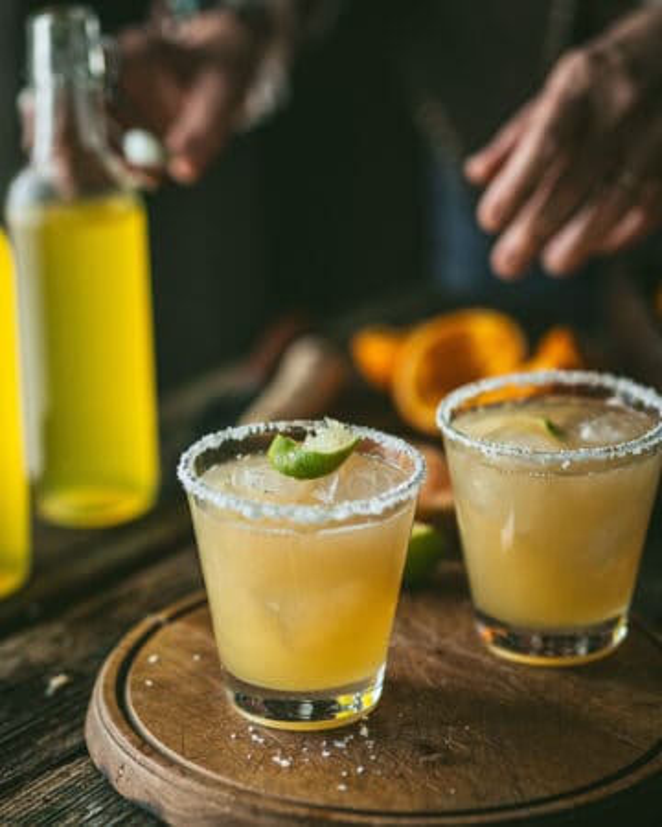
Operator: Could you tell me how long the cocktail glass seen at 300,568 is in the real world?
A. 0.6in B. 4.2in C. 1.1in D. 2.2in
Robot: B
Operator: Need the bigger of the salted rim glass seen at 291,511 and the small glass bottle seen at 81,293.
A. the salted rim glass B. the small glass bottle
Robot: B
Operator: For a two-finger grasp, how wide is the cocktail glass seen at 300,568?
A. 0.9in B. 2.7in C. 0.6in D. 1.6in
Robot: B
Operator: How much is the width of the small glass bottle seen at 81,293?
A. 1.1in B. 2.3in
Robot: B
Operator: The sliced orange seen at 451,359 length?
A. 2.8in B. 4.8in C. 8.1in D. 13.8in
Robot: A
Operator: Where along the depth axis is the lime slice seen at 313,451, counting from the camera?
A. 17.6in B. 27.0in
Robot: B
